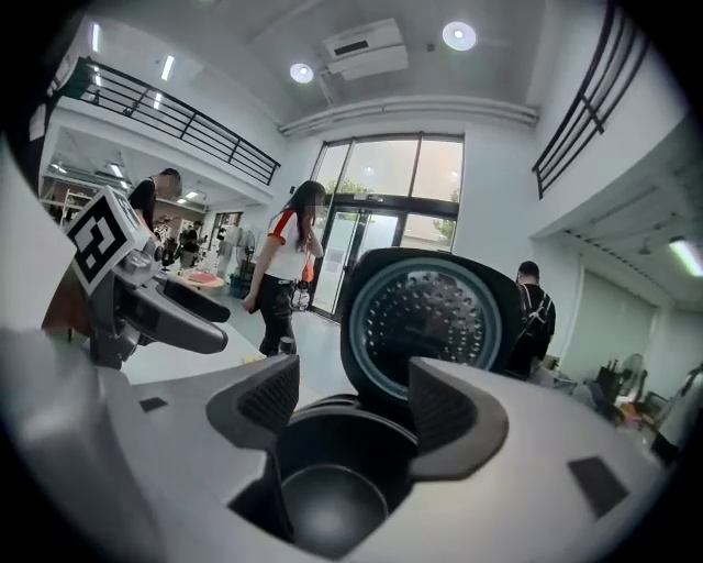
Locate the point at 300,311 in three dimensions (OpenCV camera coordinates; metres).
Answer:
(-1.112, 0.735, 3.427)

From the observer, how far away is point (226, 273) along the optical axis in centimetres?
387.8

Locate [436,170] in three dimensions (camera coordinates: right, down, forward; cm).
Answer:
(159.9, -202.0, 262.6)

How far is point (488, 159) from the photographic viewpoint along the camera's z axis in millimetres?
2009

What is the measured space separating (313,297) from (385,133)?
414.6 cm

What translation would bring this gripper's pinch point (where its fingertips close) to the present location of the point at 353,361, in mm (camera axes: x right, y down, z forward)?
(9, 95, 168)

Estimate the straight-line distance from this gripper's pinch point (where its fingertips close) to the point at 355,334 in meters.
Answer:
0.179

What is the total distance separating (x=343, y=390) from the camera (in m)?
1.462

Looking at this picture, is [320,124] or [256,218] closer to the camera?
[320,124]

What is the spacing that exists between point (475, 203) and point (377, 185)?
1.896m

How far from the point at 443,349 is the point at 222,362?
63.7 centimetres

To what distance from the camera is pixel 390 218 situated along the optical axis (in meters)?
3.002

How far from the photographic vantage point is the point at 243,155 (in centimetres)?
311.0

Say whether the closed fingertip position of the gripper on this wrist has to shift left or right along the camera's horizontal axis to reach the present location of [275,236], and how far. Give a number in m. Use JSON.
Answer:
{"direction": "left", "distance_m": 0.460}

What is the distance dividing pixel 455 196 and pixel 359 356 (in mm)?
3251

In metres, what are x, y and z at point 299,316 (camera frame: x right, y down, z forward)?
(-1.052, 0.768, 3.162)

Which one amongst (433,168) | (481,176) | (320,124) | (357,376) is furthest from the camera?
(320,124)

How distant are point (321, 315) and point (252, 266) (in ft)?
6.913

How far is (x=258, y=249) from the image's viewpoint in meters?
4.059

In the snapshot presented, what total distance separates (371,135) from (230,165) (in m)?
3.349

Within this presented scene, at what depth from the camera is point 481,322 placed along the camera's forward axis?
0.194 m

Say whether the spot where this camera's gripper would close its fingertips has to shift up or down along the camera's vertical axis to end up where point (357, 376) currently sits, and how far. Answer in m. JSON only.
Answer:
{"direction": "down", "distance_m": 0.122}

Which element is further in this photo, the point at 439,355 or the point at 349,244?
the point at 349,244

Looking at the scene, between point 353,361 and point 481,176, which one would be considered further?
point 481,176

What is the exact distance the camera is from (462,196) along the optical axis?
225.1 centimetres

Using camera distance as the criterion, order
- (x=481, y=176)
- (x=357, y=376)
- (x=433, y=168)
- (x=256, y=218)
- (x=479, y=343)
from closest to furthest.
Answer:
(x=479, y=343) < (x=357, y=376) < (x=481, y=176) < (x=433, y=168) < (x=256, y=218)

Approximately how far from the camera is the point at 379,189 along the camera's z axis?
3.120m
